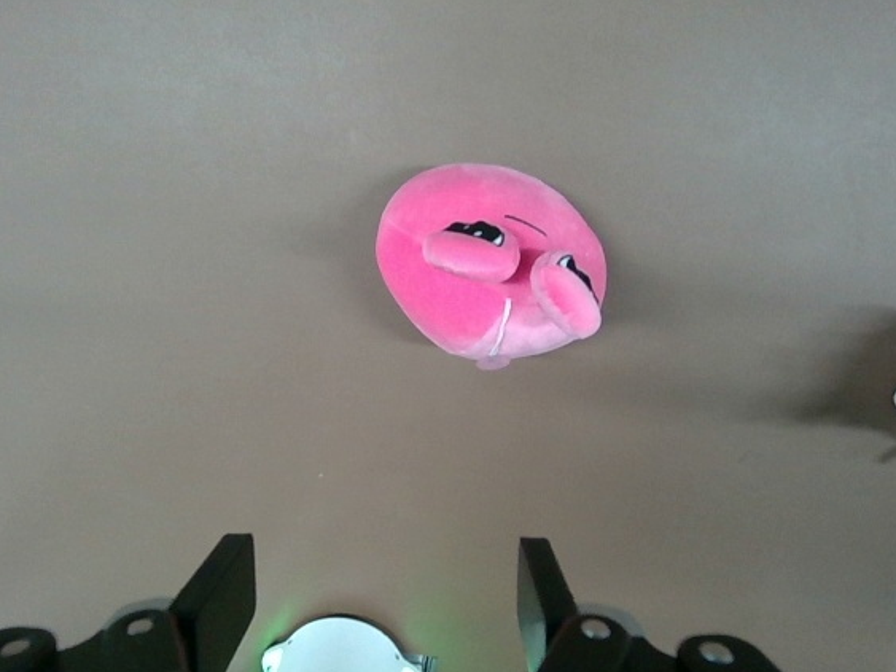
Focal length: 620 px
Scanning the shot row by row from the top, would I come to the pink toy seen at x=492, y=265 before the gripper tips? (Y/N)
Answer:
Y
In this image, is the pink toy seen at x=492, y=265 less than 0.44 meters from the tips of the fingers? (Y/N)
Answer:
Y
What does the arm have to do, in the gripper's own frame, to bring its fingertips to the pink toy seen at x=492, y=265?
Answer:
right: 0.051 meters, up: 0.098 meters and forward: 0.224 meters
